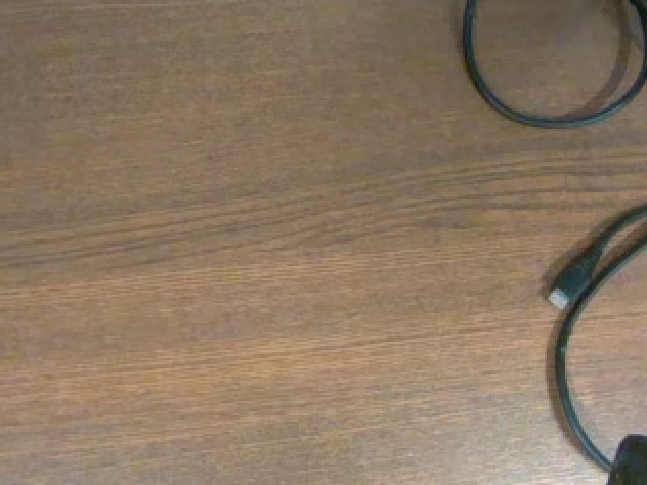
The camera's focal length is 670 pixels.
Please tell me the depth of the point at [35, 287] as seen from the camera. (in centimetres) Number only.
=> 39.1
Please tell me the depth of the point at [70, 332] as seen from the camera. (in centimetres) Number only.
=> 38.6
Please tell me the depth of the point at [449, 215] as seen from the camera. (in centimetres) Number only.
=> 41.6
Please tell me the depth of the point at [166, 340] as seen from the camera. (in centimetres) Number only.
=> 38.9
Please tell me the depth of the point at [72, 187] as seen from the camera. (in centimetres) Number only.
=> 40.5
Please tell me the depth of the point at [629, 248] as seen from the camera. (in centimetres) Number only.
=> 41.9
